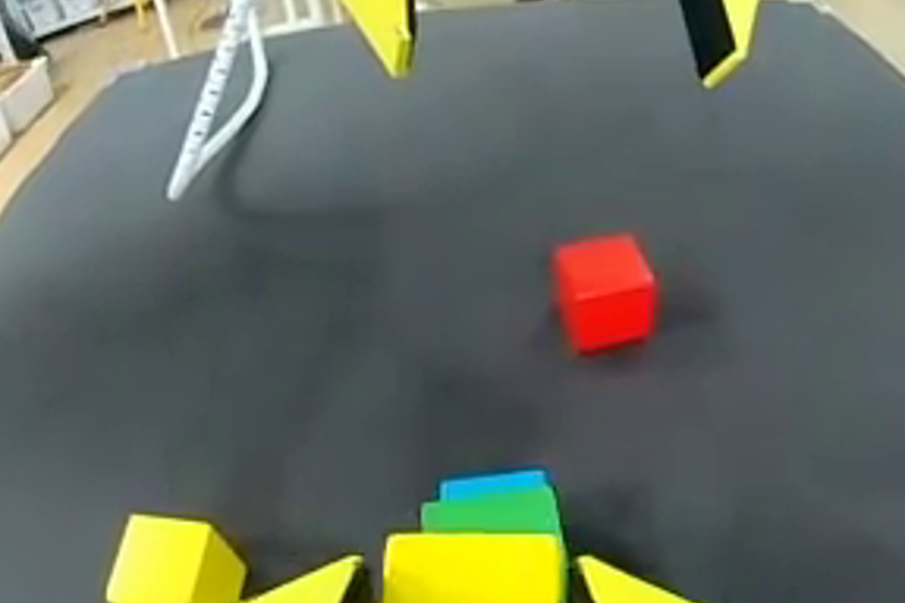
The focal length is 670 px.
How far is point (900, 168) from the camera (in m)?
0.325
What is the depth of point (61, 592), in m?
0.189
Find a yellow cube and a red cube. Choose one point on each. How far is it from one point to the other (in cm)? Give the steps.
Yellow cube: pixel (174, 566), depth ≈ 16.7 cm
Red cube: pixel (608, 287), depth ≈ 23.6 cm
Difference across the image ≈ 15.6 cm
Depth difference = 23.6 - 16.7 = 6.9 cm
Total distance = sqrt(difference across the image^2 + depth difference^2) = sqrt(15.6^2 + 6.9^2) = 17.1 cm
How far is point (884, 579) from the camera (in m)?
0.172
